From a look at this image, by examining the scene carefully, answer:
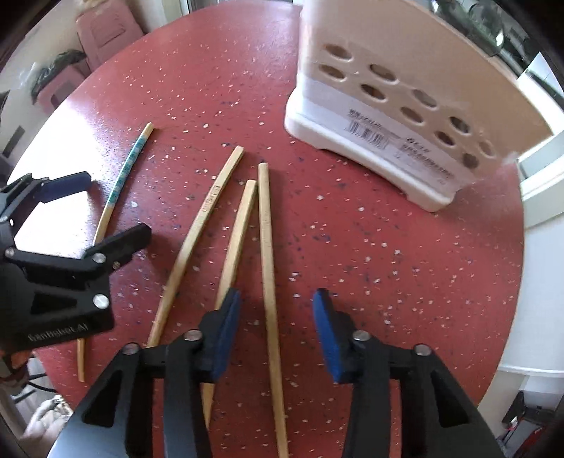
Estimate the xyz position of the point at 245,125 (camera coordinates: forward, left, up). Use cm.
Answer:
(15.6, 2.5, 9.2)

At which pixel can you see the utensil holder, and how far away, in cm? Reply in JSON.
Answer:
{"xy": [405, 116], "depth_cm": 8.9}

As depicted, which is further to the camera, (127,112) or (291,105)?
(127,112)

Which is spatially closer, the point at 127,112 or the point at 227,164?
the point at 227,164

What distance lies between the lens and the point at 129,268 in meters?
0.12

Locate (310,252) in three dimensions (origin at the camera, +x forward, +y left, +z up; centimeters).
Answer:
(13.5, -2.1, -0.7)

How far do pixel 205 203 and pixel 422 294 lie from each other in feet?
0.55

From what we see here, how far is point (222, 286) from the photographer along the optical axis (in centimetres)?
12.3

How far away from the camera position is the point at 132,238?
9.6cm

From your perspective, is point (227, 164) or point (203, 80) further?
point (203, 80)

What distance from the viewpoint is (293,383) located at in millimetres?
115

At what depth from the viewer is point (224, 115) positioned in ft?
0.52

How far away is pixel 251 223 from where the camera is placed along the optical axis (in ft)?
0.45

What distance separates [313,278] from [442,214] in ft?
0.43

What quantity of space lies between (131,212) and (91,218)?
48 mm

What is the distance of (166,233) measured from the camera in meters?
0.13

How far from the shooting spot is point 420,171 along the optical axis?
0.12m

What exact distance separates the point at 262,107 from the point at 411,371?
20.4 cm
